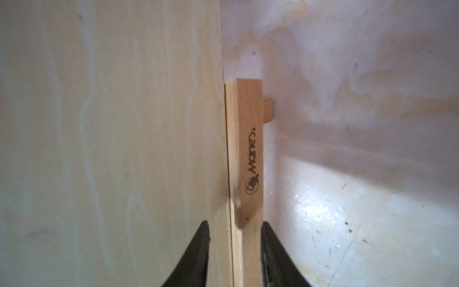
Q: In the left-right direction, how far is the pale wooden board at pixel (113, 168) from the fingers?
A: 2.2 inches to the left
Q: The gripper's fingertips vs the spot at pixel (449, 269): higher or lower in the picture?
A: higher
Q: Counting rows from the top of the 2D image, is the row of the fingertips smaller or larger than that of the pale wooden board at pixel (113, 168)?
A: larger
